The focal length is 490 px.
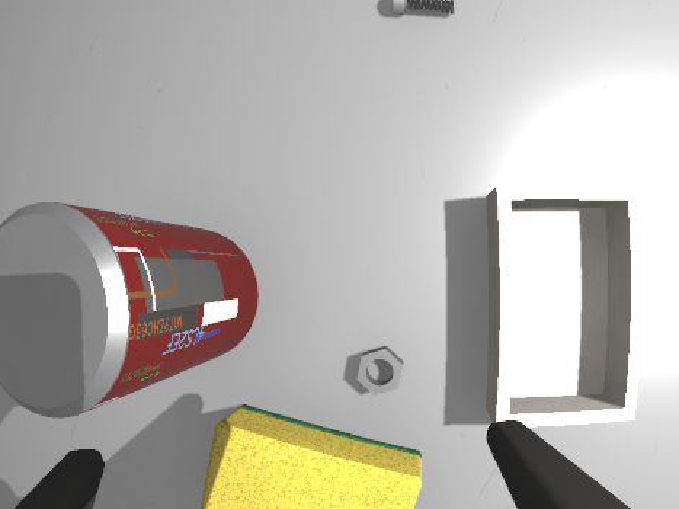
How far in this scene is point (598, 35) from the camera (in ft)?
0.708

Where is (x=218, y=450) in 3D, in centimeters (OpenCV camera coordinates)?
(-5.3, 8.7, 20.2)

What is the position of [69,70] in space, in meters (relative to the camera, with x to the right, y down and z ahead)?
(-0.167, -0.118, 0.261)

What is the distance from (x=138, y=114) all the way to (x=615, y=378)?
0.914ft

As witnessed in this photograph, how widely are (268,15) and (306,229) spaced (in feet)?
0.391

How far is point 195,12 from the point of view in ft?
0.816

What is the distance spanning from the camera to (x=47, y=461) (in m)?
0.256

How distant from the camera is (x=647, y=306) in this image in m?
0.209

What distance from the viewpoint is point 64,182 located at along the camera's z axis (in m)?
0.258

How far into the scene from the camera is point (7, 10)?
10.79 inches

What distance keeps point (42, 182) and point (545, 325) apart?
0.292 meters

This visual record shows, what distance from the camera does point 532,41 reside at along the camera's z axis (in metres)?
0.221

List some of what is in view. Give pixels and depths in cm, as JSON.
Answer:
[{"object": "nut", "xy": [372, 383], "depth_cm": 21.9}, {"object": "bolt", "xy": [418, 3], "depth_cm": 22.2}, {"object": "can", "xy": [103, 304], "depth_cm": 11.8}, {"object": "tray", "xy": [564, 304], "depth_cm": 21.3}, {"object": "sponge", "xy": [310, 495], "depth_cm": 19.5}]

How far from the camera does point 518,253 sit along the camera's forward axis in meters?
0.217

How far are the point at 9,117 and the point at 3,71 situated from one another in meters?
0.039
